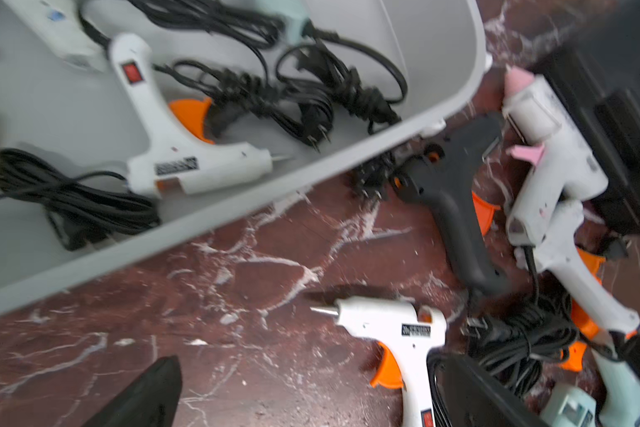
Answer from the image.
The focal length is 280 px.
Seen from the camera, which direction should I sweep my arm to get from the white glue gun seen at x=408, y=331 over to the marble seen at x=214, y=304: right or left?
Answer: left
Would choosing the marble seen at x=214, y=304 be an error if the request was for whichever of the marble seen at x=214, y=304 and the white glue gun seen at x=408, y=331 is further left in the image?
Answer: no
